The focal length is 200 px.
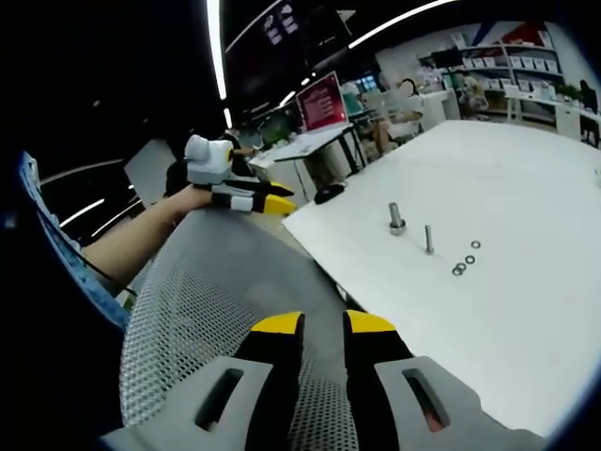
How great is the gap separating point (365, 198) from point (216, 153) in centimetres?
43.5

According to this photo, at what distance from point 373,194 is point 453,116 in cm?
417.7

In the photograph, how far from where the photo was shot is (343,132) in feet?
2.382

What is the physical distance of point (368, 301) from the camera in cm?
30.0

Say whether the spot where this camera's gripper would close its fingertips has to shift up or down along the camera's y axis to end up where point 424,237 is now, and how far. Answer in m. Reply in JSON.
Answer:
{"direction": "up", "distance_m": 0.033}

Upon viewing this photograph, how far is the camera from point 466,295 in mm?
217

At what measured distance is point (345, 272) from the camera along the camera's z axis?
37.8 centimetres

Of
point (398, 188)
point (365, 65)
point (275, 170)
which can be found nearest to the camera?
point (398, 188)

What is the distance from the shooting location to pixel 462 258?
0.877 feet

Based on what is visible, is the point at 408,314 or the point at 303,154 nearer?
the point at 408,314

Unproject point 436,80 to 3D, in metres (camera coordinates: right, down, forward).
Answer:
(2.932, -3.470, 3.066)

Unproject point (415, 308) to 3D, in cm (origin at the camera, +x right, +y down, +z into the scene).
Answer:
(15.2, 12.3, 24.9)

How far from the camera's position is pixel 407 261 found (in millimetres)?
327

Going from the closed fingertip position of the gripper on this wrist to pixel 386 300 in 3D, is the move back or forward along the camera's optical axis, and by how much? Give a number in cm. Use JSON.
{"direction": "forward", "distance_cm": 15.8}

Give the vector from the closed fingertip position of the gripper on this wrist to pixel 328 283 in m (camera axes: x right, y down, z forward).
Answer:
(0.022, 0.067, 0.286)

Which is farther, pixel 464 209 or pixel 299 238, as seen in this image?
pixel 299 238

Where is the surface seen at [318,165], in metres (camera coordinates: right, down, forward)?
(0.074, -0.755, 2.413)

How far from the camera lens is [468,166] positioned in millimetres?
463

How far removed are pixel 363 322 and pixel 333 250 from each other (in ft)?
1.181

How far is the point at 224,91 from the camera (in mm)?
3640

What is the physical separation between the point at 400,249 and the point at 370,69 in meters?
4.828

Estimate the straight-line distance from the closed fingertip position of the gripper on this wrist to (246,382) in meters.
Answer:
0.087

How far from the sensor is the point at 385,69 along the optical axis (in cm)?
318.2

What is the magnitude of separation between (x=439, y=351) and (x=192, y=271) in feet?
1.001

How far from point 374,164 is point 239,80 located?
15.130ft

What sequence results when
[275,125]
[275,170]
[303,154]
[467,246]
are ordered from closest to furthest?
[467,246], [303,154], [275,170], [275,125]
